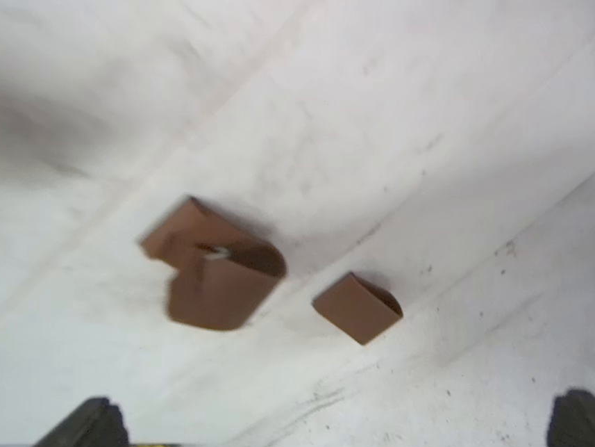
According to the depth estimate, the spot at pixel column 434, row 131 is 134mm from the camera.
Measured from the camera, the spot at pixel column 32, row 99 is 94mm away.
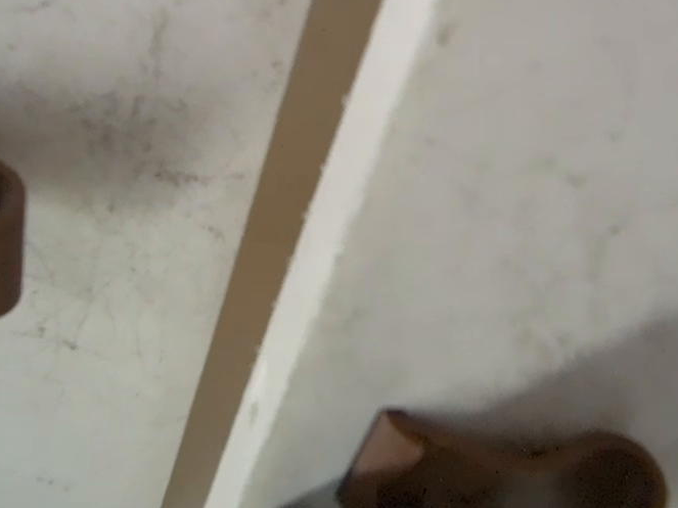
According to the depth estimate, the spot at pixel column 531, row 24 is 59mm from the camera.
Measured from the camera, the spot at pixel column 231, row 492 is 105mm away.
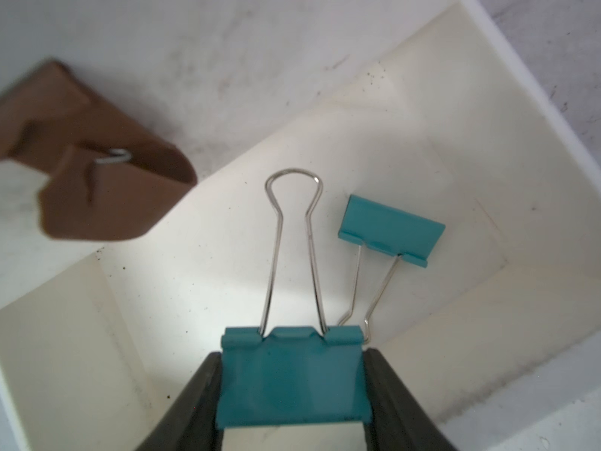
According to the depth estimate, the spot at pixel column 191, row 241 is 180mm from the camera.
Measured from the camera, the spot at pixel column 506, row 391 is 91mm away.
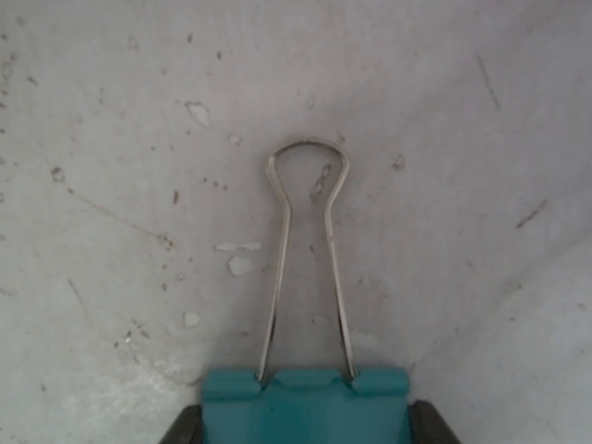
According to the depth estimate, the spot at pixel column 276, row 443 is 84mm from the camera.
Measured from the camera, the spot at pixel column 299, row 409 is 86mm away.
